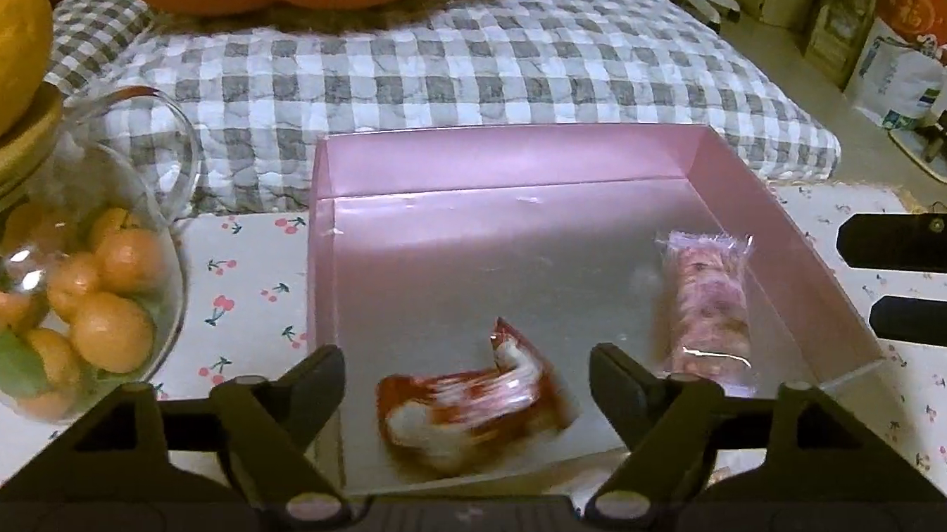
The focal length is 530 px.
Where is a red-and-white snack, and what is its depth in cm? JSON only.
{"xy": [453, 422], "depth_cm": 18.1}
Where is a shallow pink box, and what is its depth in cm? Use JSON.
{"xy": [437, 231], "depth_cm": 29.0}
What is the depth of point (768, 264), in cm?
26.9
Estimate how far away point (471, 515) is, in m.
0.058
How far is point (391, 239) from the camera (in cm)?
28.4
